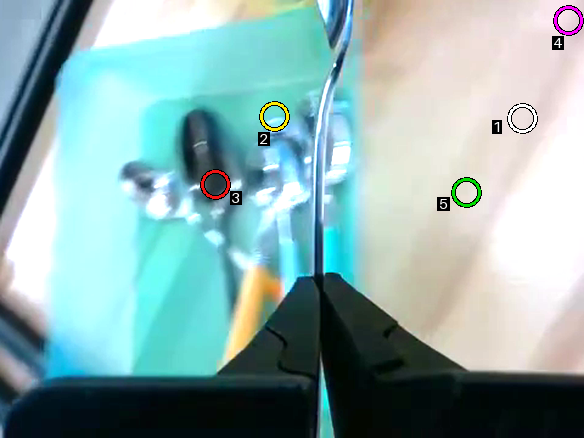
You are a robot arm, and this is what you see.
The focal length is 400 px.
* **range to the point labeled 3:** 264 millimeters
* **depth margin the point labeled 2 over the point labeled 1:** 41 millimeters
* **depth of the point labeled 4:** 225 millimeters
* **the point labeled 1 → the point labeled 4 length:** 59 millimeters
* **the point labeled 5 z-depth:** 233 millimeters
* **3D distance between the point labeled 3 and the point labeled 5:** 156 millimeters
